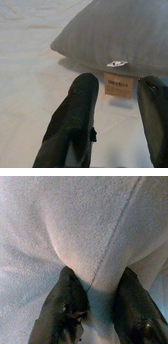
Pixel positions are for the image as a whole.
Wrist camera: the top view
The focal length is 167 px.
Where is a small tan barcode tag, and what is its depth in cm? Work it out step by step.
Pixel: (119, 85)
Endpoints: (104, 83), (132, 88)
Apparent size = √((132 − 104)² + (88 − 83)²) = 28 px
Real size ≈ 4.4 cm
Depth = focal length × real size / apparent size = 167 × 4.4 / 28 = 26.2 cm
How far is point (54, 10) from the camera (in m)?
0.60
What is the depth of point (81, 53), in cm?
28.8
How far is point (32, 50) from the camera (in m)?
0.45
